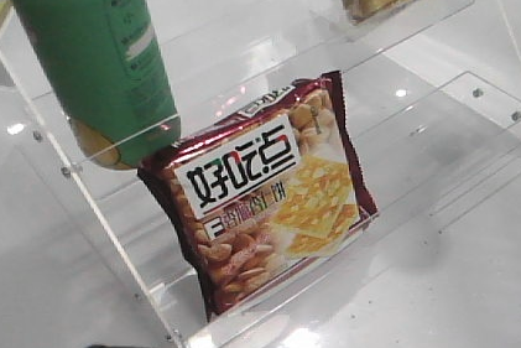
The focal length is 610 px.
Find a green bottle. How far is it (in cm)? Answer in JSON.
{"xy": [90, 35], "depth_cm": 31.4}
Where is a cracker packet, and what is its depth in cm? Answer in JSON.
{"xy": [261, 193], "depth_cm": 38.4}
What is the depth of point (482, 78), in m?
0.594
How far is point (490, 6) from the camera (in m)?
0.679
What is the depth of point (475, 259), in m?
0.455
